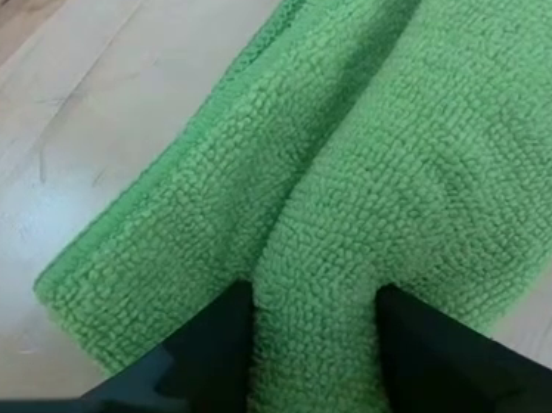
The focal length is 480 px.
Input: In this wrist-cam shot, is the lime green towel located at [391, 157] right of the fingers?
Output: Yes.
